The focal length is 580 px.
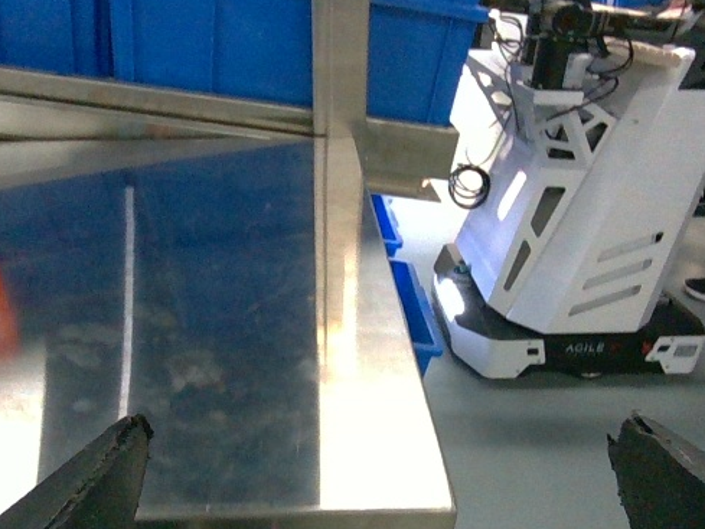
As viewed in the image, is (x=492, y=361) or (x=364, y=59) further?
(x=492, y=361)

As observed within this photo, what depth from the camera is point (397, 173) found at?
2.717 ft

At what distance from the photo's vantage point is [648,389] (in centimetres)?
155.1

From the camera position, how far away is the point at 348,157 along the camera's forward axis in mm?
659

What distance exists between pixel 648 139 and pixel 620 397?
66.1 centimetres

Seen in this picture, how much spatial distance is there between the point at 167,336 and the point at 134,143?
43.4 cm

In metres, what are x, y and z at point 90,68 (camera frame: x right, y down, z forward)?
(-0.366, -0.273, 0.798)

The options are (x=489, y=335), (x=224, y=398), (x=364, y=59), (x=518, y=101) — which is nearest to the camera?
(x=224, y=398)

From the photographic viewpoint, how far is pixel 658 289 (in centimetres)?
145.8

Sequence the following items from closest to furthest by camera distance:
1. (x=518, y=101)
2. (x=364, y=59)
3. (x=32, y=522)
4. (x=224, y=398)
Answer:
(x=32, y=522), (x=224, y=398), (x=364, y=59), (x=518, y=101)

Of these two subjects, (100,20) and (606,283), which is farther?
(606,283)

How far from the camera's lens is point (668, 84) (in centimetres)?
129.0

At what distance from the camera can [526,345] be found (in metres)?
1.477

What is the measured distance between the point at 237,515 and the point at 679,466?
183 millimetres

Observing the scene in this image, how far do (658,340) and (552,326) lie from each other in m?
0.289

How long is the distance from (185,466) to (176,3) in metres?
0.647

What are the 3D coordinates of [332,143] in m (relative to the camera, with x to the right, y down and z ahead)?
(-0.026, -0.145, 0.703)

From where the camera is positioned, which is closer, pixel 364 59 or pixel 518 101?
pixel 364 59

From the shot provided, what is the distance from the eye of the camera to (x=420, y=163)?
0.802 meters

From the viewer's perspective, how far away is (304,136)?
0.760 m

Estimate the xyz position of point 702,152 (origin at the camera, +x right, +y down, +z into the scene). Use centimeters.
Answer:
(79.1, -25.3, 135.3)

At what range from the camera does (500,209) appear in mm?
1558

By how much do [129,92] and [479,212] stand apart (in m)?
1.159
